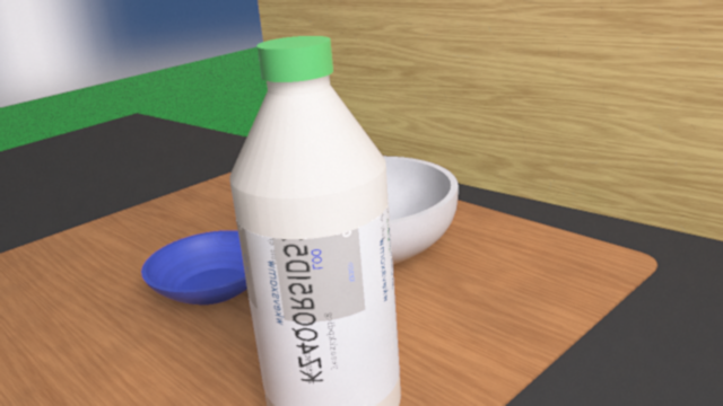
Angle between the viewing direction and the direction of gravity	67 deg
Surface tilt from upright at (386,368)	0 deg
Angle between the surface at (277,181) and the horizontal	59 deg
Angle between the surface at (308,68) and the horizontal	90 deg
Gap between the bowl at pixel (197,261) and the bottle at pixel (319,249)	7.0 cm
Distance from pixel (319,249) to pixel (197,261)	22.8 cm
